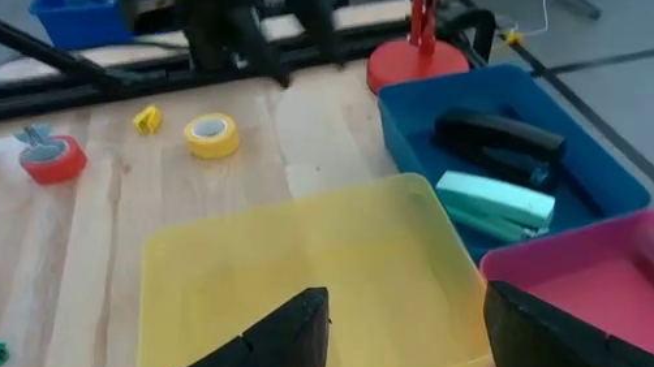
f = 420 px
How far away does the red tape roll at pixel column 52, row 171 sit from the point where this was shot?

47.9 cm

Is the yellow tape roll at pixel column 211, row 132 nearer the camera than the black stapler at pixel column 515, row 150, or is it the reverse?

The black stapler

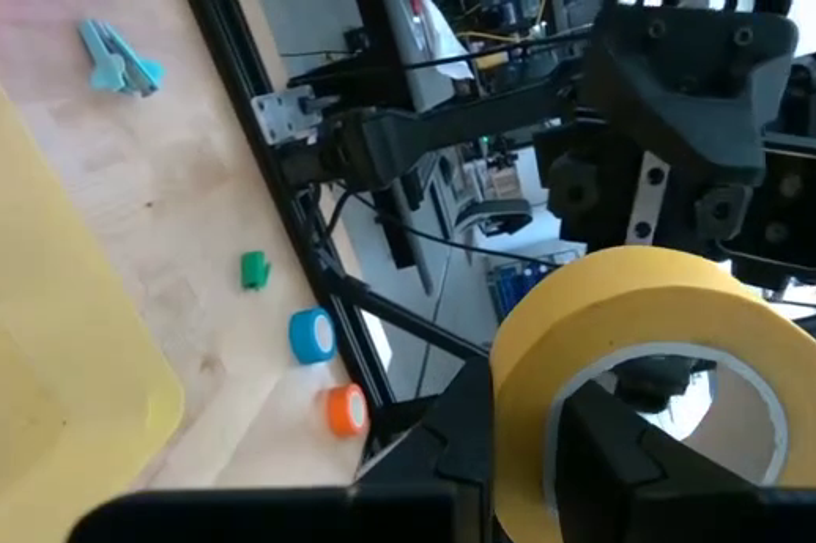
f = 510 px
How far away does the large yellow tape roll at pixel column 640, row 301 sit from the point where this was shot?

8.0 cm

